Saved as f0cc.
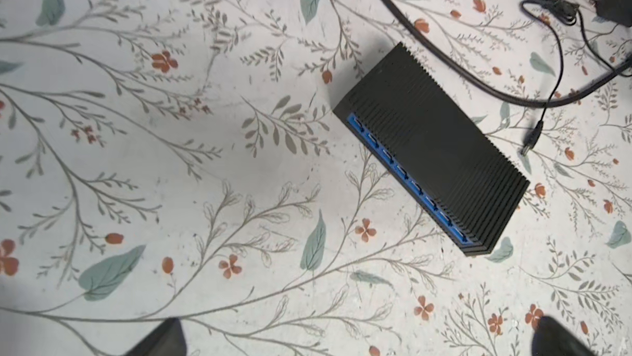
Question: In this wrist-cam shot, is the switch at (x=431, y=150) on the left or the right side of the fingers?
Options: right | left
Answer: right

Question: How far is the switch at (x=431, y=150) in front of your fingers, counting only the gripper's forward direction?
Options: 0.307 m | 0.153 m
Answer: 0.153 m

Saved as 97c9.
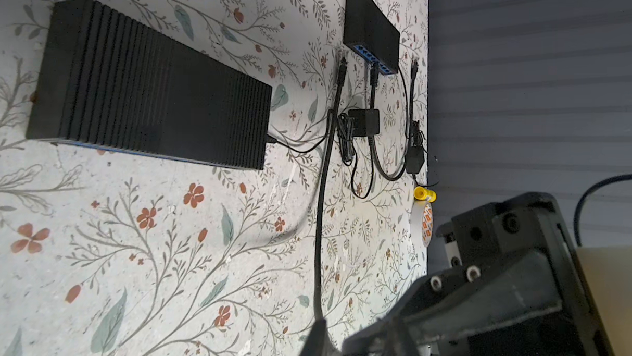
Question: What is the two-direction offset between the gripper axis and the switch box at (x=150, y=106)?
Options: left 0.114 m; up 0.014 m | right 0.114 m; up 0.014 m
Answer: left 0.114 m; up 0.014 m

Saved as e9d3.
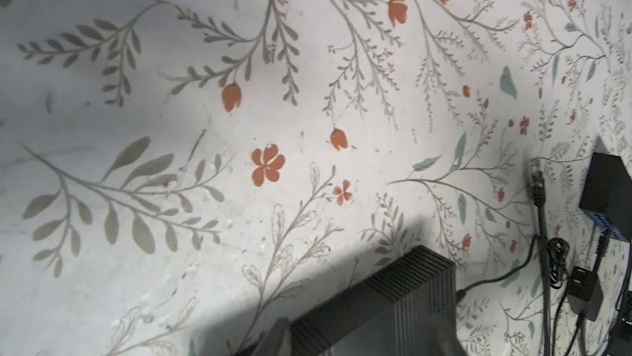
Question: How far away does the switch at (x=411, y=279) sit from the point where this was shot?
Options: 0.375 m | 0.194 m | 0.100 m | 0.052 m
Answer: 0.194 m

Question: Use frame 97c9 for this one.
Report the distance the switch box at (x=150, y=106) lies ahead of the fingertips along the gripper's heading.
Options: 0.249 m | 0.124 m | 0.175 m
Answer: 0.124 m

